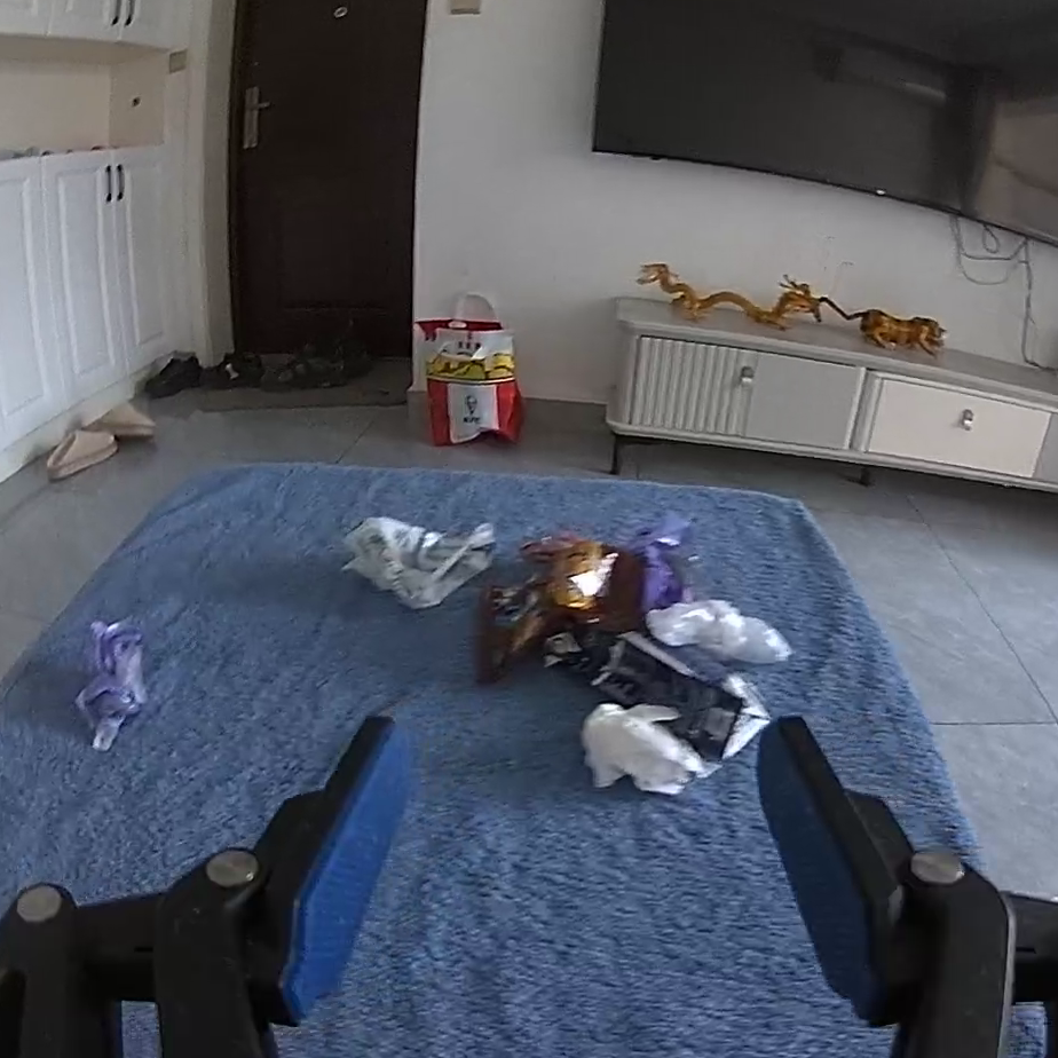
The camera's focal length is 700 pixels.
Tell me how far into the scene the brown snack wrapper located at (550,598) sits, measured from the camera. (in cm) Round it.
42 centimeters
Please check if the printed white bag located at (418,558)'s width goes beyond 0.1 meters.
No
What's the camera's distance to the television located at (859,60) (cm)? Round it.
142 centimeters
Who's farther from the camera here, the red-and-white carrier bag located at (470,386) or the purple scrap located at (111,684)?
The red-and-white carrier bag
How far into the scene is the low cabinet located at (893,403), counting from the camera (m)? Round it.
1.65 meters
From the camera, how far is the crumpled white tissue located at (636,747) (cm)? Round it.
33 centimeters
